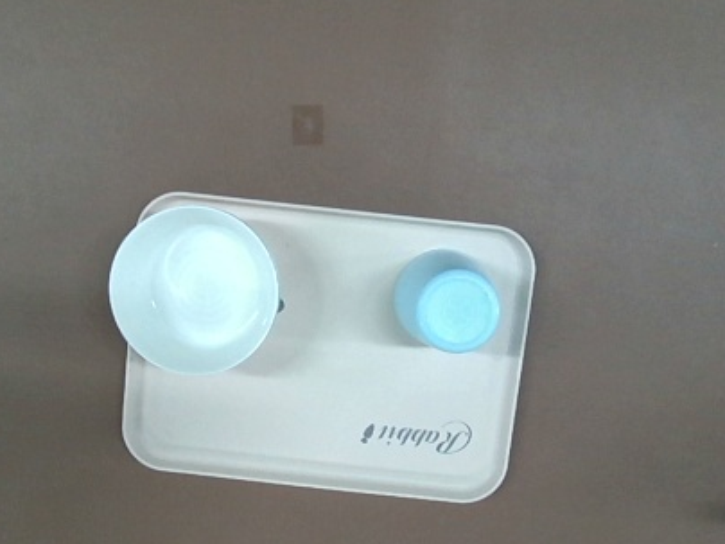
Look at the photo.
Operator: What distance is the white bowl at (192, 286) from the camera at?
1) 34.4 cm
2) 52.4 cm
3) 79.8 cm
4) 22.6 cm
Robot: 2) 52.4 cm
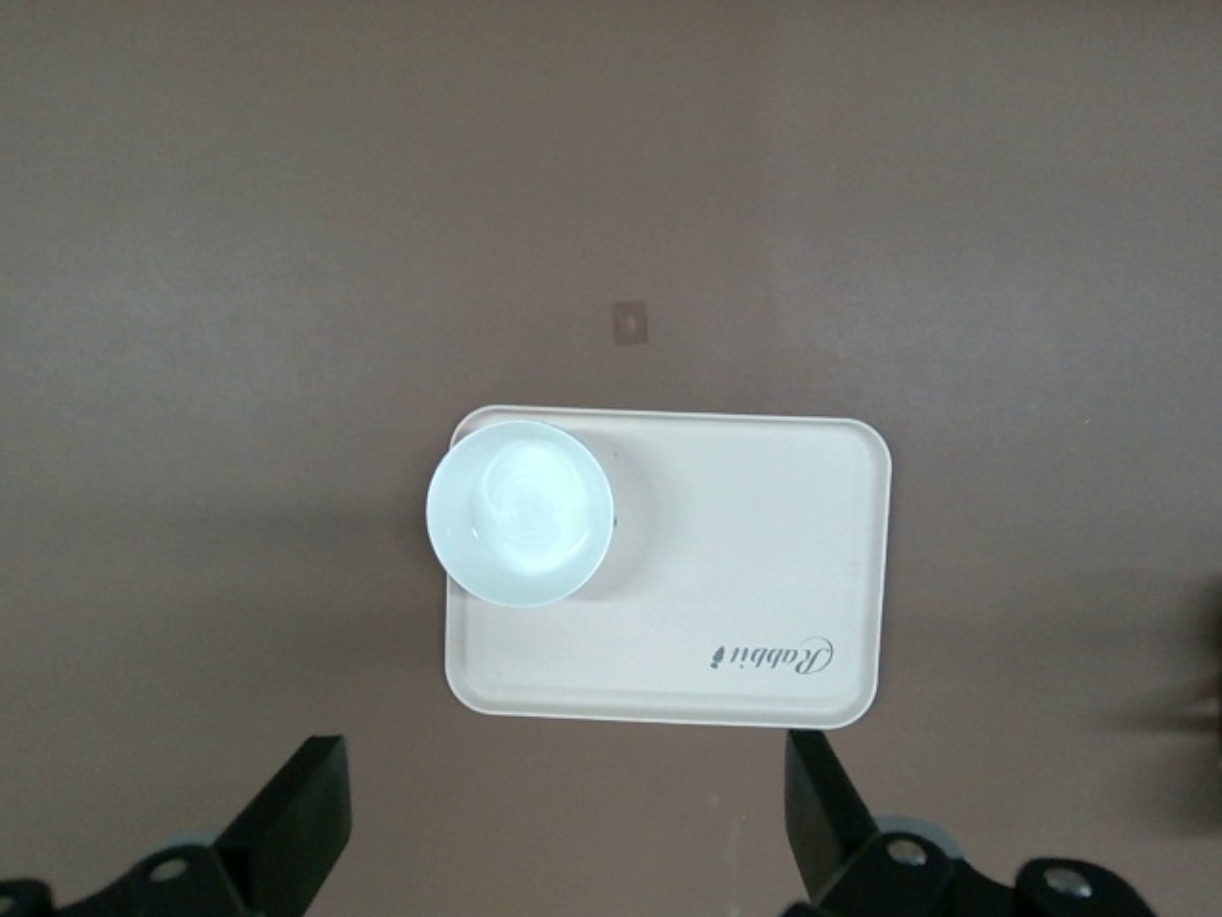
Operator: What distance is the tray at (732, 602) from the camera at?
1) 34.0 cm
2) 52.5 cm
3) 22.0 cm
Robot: 2) 52.5 cm
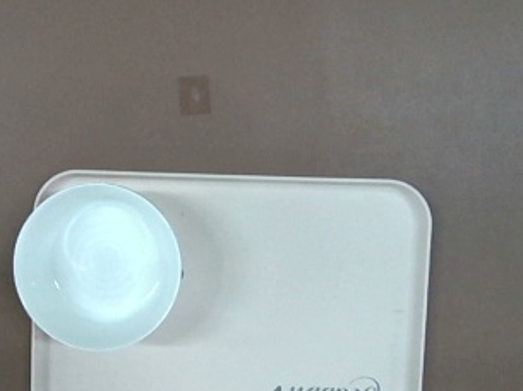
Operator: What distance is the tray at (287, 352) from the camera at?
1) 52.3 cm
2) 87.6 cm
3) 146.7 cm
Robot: 1) 52.3 cm
